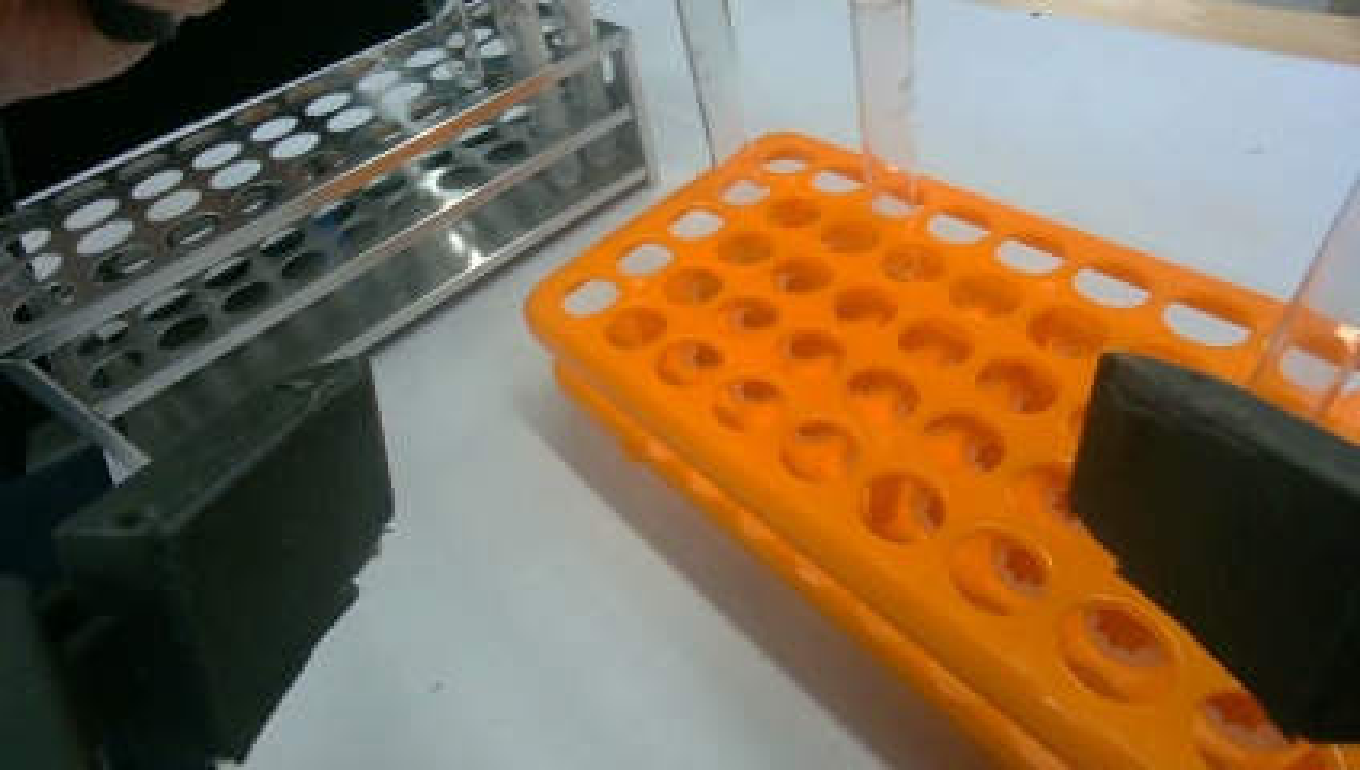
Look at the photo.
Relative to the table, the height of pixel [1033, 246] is 4.7 centimetres.
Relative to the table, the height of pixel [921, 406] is 4.9 centimetres.
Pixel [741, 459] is 4.8 centimetres above the table.
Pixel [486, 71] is 7.3 centimetres above the table.
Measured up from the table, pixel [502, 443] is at 0.0 centimetres.
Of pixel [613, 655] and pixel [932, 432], pixel [613, 655] is lower.
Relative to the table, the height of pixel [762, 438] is 4.9 centimetres.
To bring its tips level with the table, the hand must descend 9.2 centimetres.
